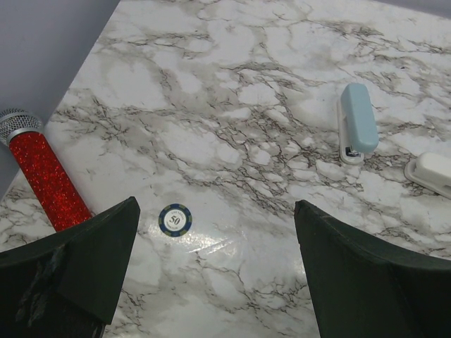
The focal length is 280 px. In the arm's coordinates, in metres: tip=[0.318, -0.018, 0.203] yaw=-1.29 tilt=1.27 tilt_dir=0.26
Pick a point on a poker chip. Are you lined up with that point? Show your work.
Poker chip: at (176, 218)
Going straight down, the gripper lands at: (214, 250)
Error right in the picture ≈ -0.046 m
Error up in the picture ≈ 0.036 m
Picture right, in the arm's axes = (cos(yaw), sin(yaw)) = (cos(-1.29), sin(-1.29)) = (0.277, -0.961)
Picture up, in the arm's axes = (-sin(yaw), cos(yaw)) = (0.961, 0.277)
Move = error right · picture right + error up · picture up = -0.046 · (0.277, -0.961) + 0.036 · (0.961, 0.277) = (0.022, 0.054) m
Goal = tip + move = (0.318, -0.018) + (0.022, 0.054) = (0.340, 0.036) m
Distance to move = √(0.022² + 0.054²) = 0.058 m
Lined up (within 0.02 m)? 0.058 ≥ 0.02, so no
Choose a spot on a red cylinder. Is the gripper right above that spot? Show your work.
Red cylinder: at (66, 210)
Going straight down, the gripper lands at: (214, 250)
Error right in the picture ≈ -0.162 m
Error up in the picture ≈ 0.037 m
Picture right, in the arm's axes = (cos(yaw), sin(yaw)) = (cos(-1.29), sin(-1.29)) = (0.277, -0.961)
Picture up, in the arm's axes = (-sin(yaw), cos(yaw)) = (0.961, 0.277)
Move = error right · picture right + error up · picture up = -0.162 · (0.277, -0.961) + 0.037 · (0.961, 0.277) = (-0.009, 0.166) m
Goal = tip + move = (0.318, -0.018) + (-0.009, 0.166) = (0.309, 0.148) m
Distance to move = √((-0.009)² + 0.166²) = 0.166 m
Lined up (within 0.02 m)? 0.166 ≥ 0.02, so no
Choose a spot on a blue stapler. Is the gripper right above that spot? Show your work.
Blue stapler: at (357, 130)
Going straight down, the gripper lands at: (214, 250)
Error right in the picture ≈ 0.170 m
Error up in the picture ≈ 0.132 m
Picture right, in the arm's axes = (cos(yaw), sin(yaw)) = (cos(-1.29), sin(-1.29)) = (0.277, -0.961)
Picture up, in the arm's axes = (-sin(yaw), cos(yaw)) = (0.961, 0.277)
Move = error right · picture right + error up · picture up = 0.170 · (0.277, -0.961) + 0.132 · (0.961, 0.277) = (0.174, -0.127) m
Goal = tip + move = (0.318, -0.018) + (0.174, -0.127) = (0.492, -0.145) m
Distance to move = √(0.174² + (-0.127)²) = 0.215 m
Lined up (within 0.02 m)? 0.215 ≥ 0.02, so no
